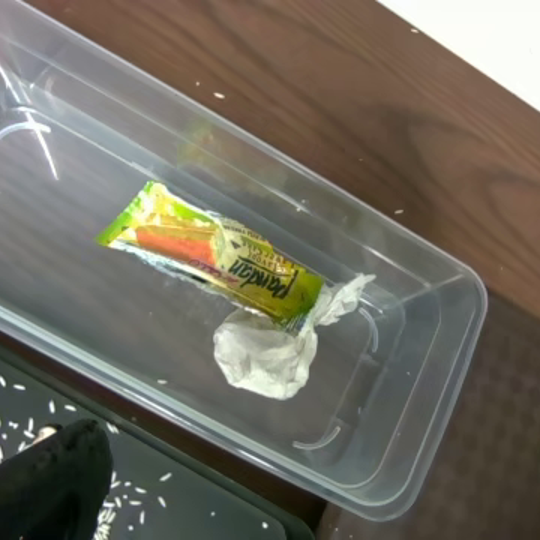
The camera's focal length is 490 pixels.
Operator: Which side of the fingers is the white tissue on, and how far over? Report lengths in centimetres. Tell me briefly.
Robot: 3.5 cm left, approximately.
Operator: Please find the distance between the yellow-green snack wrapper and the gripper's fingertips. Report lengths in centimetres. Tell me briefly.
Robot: 22.5 cm in a straight line.
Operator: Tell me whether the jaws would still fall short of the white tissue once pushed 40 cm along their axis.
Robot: No.
